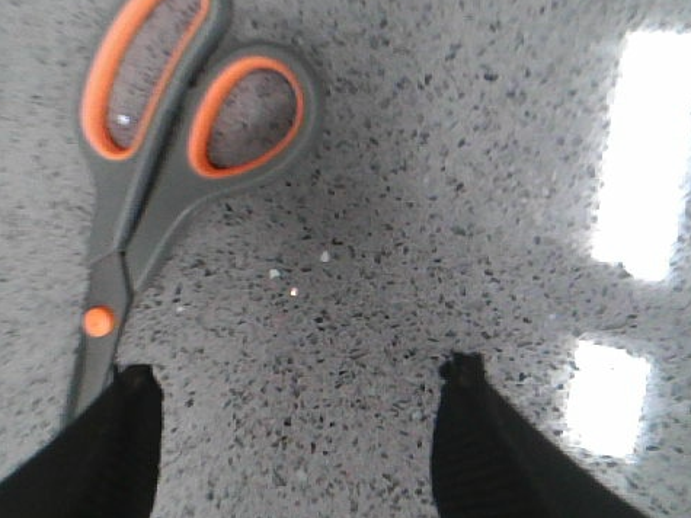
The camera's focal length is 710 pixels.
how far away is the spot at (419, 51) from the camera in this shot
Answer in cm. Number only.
21.6
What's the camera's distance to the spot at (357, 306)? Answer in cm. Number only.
23.0
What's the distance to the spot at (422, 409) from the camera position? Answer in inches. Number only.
9.1
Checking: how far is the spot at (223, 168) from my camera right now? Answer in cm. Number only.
23.4
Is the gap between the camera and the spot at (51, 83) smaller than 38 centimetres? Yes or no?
Yes
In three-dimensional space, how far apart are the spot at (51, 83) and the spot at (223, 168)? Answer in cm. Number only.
6.9
